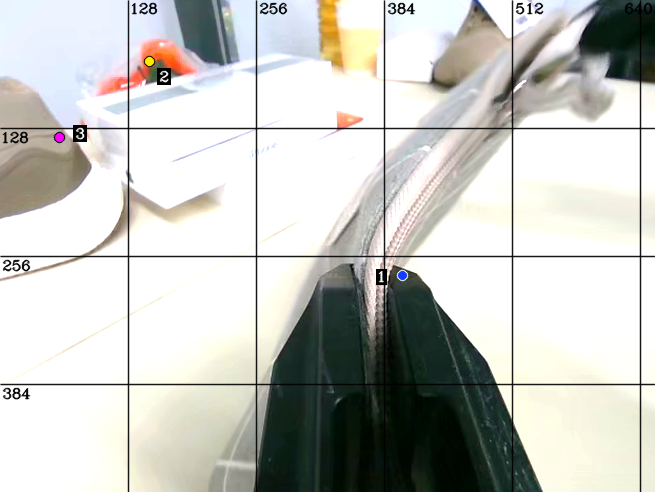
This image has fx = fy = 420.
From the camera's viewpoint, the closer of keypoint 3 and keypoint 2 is keypoint 3.
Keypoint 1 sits 0.077 metres from the camera.
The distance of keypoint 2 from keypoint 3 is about 0.175 metres.
